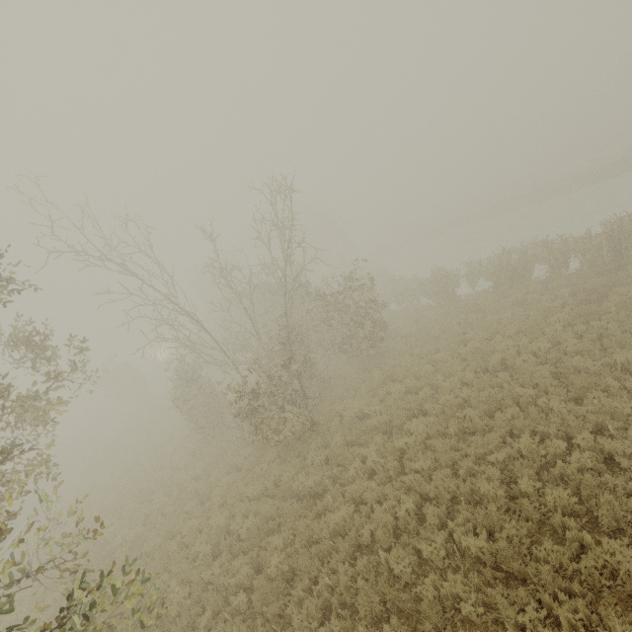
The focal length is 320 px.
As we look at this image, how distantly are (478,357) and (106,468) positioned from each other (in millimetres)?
22512

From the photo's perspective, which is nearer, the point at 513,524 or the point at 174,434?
the point at 513,524

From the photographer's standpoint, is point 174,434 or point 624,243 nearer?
point 624,243

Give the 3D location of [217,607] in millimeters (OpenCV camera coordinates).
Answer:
(-2367, 7030, 7613)

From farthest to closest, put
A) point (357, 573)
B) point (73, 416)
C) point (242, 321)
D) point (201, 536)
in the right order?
point (73, 416), point (242, 321), point (201, 536), point (357, 573)

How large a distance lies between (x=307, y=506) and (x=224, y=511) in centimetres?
307

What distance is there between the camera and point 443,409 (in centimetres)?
1057

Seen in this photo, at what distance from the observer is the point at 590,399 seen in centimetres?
793

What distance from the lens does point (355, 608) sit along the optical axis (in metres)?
6.30

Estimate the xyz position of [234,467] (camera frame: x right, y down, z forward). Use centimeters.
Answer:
(-344, 641, 1336)

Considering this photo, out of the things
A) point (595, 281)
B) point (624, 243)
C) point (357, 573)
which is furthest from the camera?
point (624, 243)

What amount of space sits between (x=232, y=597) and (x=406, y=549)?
14.1 ft

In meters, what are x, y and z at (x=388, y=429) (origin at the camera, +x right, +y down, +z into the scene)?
(2.53, 3.94, 11.01)

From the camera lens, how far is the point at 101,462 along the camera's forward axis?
21.4 m

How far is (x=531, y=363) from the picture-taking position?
9.90 m

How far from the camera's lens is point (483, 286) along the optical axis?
20.7 m

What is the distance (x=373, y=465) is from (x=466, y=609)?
159 inches

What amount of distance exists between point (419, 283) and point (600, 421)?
16.8m

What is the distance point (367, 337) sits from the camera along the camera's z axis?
15609 mm

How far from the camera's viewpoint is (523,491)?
265 inches

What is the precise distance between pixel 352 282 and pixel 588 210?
25317 millimetres

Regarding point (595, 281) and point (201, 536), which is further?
point (595, 281)
